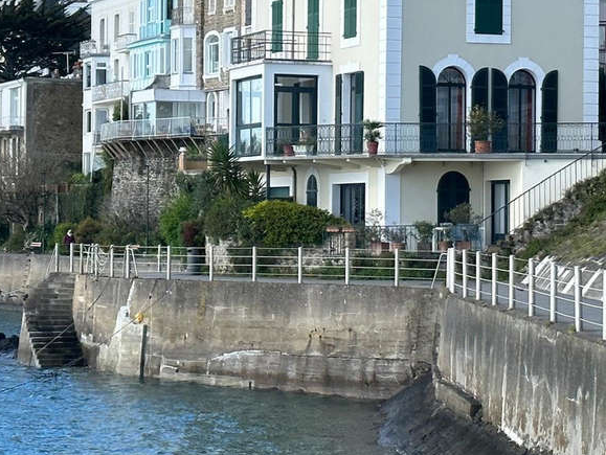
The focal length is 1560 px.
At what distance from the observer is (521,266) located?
3779 cm

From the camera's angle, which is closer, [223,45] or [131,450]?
[131,450]

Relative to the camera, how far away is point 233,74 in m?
48.0

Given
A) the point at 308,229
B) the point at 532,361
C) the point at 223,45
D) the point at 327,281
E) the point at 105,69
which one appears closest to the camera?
the point at 532,361

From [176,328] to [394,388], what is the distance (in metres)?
6.03

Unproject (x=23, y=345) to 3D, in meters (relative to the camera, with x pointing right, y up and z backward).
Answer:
(-7.38, -3.13, -41.06)

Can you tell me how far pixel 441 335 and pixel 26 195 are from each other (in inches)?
1679

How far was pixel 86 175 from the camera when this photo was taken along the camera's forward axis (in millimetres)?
70317

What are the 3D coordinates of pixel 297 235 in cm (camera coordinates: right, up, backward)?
(-14, -22, -4118)

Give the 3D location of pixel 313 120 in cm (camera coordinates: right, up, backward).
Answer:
(31, 318, -4665)

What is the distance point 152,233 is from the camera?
56.7 m

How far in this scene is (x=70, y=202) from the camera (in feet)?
224

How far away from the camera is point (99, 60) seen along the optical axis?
2879 inches

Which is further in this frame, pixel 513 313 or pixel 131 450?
pixel 131 450

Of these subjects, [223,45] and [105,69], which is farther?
[105,69]

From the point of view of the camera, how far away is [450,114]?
43935mm

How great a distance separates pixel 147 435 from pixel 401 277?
9.43 meters

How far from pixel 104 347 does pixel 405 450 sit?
13135mm

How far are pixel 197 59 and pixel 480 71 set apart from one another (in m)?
20.1

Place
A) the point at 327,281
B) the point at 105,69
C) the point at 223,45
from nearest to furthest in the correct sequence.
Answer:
the point at 327,281
the point at 223,45
the point at 105,69

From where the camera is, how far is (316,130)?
46.0 metres

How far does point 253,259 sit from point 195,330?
2.13 m

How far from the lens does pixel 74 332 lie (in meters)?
39.9
